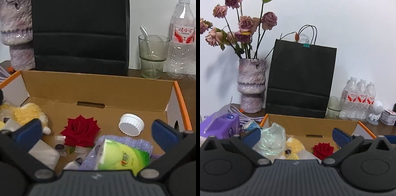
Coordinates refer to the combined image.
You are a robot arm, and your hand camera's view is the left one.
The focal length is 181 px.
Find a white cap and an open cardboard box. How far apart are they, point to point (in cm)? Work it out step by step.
White cap: pixel (132, 124), depth ≈ 26.7 cm
Open cardboard box: pixel (96, 87), depth ≈ 35.2 cm
Difference in the image plane ≈ 7.6 cm
Depth difference = 35.2 − 26.7 = 8.5 cm
Straight-line distance = √(difference in the image plane² + depth difference²) = √(7.6² + 8.5²) = 11.4 cm
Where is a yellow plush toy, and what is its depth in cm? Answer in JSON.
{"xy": [28, 111], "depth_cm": 27.6}
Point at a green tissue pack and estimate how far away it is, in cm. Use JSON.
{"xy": [121, 157], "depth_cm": 20.1}
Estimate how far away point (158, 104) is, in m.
0.331
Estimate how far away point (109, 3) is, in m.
0.380
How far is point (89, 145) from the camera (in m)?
0.259
